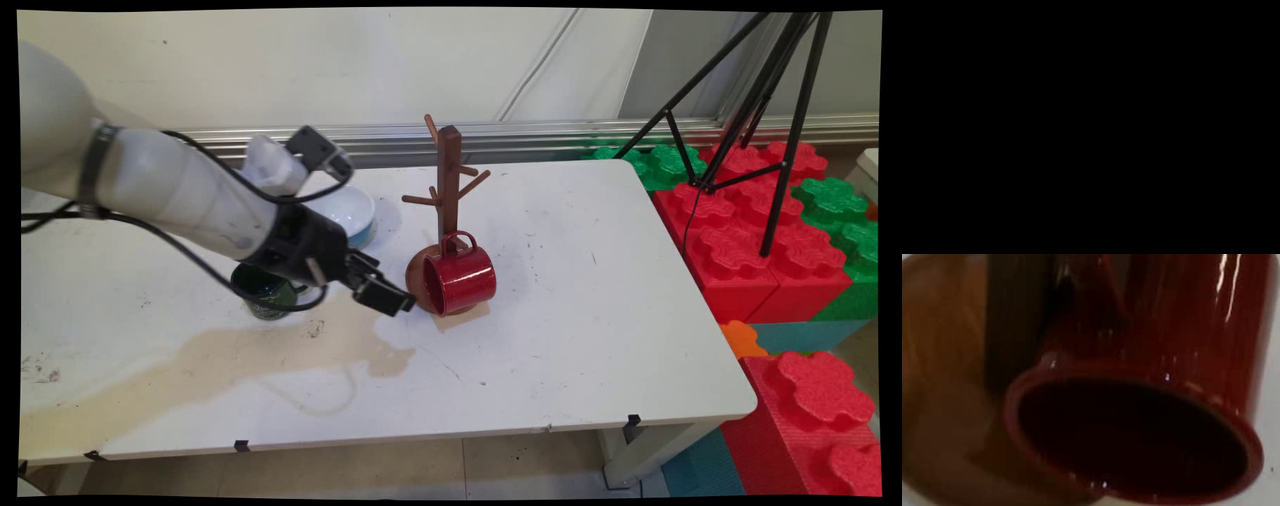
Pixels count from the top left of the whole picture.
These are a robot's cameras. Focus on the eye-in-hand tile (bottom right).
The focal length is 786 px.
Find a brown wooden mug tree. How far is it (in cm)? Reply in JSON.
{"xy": [949, 403], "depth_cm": 36.6}
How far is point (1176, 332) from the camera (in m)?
0.265
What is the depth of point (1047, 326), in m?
0.294
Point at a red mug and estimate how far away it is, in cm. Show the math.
Pixel: (1150, 376)
Endpoints: (1059, 308), (1261, 378)
Apparent size = √((1261 − 1059)² + (378 − 308)²) = 214 px
Real size ≈ 7.6 cm
Depth = focal length × real size / apparent size = 786 × 7.6 / 214 = 27.9 cm
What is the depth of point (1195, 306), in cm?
27.1
